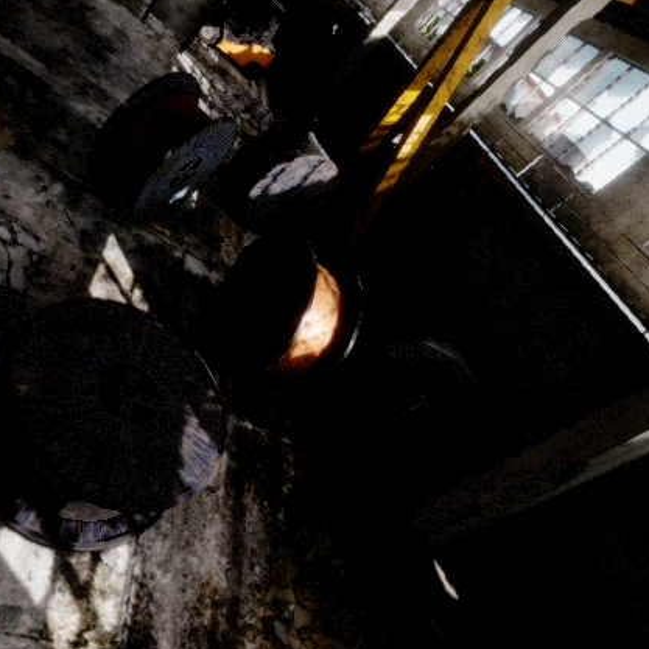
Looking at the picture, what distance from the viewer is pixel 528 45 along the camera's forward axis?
418 inches

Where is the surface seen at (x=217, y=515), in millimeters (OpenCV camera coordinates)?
(-1183, 2033, 5299)

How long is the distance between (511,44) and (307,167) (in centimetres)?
1170

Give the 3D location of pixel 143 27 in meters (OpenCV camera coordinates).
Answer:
(-4.94, -8.03, 12.76)

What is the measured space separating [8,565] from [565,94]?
51.4 feet

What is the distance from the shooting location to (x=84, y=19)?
10403 millimetres

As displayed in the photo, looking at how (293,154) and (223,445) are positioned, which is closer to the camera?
(223,445)

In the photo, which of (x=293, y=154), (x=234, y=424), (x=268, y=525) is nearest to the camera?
(x=268, y=525)

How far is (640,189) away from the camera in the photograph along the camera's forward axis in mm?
10833

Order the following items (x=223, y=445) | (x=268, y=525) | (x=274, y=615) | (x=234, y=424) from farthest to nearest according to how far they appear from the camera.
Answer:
(x=234, y=424)
(x=268, y=525)
(x=274, y=615)
(x=223, y=445)

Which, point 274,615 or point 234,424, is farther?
point 234,424

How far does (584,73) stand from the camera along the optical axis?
13.6 meters

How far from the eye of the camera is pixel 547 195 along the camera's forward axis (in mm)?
12578

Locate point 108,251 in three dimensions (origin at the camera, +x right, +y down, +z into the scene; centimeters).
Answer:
(-298, -100, 649)

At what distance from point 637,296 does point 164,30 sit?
13.8 meters

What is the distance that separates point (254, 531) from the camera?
5550mm

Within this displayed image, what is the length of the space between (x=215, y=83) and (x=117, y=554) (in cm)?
1346

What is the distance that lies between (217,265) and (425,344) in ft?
11.9

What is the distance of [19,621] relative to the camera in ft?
11.4

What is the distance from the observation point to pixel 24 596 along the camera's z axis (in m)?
3.59

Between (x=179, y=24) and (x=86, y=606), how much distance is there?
913cm

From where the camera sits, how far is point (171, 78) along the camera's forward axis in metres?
6.37
